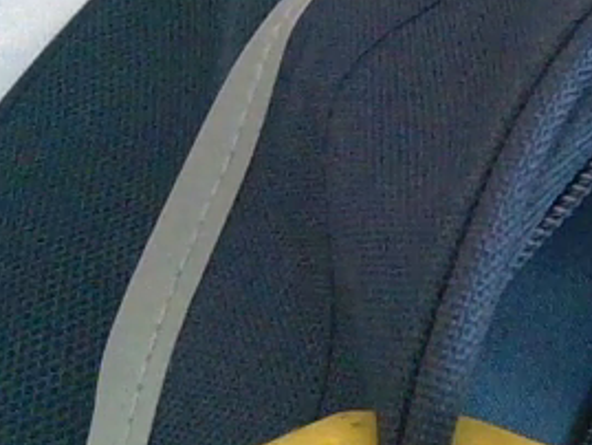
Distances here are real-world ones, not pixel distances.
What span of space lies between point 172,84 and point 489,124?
12.5 cm

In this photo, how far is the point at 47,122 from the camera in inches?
8.03

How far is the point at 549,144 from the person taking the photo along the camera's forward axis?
0.088 metres

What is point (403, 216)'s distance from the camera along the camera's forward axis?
9.6cm

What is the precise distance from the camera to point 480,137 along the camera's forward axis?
88mm

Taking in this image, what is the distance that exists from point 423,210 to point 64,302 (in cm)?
11.3

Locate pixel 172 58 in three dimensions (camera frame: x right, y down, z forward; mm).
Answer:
(-29, -39, 205)

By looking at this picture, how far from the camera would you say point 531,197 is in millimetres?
88

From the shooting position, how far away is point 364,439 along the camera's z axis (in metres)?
0.085

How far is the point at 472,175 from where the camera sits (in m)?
0.085

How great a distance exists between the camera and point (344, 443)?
0.085 metres

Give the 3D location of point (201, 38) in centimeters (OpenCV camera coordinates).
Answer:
(-2.2, -4.4, 20.6)

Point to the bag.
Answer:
[12, 338]
